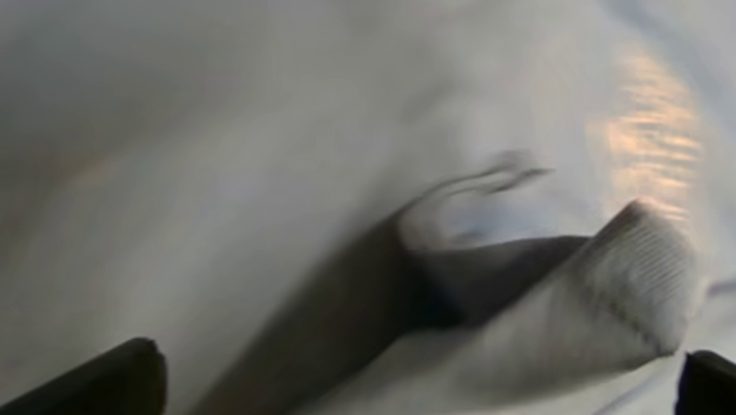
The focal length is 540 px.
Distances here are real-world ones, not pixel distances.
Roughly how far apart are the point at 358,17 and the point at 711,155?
16.8 centimetres

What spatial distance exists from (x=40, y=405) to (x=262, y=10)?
0.402 feet

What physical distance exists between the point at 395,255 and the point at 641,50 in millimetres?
131

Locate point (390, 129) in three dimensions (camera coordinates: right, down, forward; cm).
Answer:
(0.8, -2.6, 17.8)

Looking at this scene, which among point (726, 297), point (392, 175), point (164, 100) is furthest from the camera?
point (726, 297)

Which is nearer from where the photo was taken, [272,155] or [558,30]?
[272,155]

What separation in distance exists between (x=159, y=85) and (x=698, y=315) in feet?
0.762

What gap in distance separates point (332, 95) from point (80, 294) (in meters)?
0.090

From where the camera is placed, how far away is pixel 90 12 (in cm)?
15.0

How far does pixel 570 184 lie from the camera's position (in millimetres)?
201

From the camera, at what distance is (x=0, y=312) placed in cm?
15.1

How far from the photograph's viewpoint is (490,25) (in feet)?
0.608

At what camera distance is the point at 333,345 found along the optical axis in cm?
17.9

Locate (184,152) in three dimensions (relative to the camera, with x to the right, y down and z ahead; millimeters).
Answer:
(-52, -16, 160)

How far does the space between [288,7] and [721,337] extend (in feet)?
0.760

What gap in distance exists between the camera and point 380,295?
18.2 cm

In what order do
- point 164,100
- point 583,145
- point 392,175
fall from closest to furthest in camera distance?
1. point 164,100
2. point 392,175
3. point 583,145

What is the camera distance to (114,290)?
0.520 feet

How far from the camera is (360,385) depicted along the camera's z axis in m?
0.182

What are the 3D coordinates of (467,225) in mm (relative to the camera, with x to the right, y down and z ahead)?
(35, 6, 189)

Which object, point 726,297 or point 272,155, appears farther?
point 726,297

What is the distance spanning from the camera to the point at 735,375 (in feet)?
0.251
